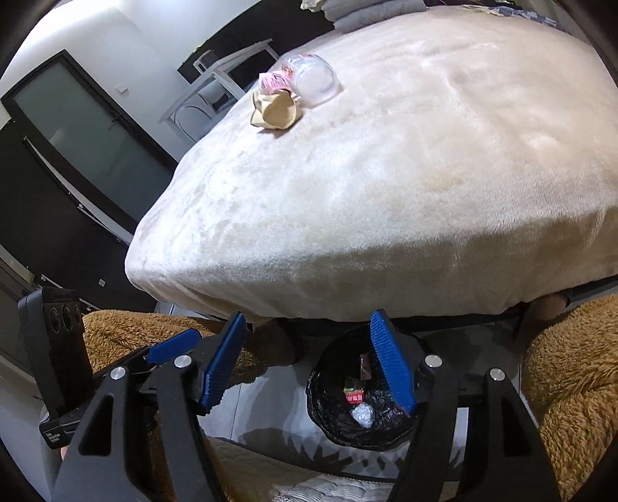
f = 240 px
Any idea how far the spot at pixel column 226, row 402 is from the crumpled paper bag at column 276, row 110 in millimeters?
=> 828 mm
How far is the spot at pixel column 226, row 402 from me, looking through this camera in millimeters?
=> 665 mm
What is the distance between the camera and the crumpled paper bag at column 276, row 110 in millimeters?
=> 261 mm
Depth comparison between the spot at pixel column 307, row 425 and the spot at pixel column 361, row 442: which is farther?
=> The spot at pixel column 307, row 425
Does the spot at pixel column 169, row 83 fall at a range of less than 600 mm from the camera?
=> No
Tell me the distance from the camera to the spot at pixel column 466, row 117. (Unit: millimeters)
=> 137 mm
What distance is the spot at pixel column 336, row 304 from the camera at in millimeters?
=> 237 mm
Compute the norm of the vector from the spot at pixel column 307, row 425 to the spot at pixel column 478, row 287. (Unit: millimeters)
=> 562 mm
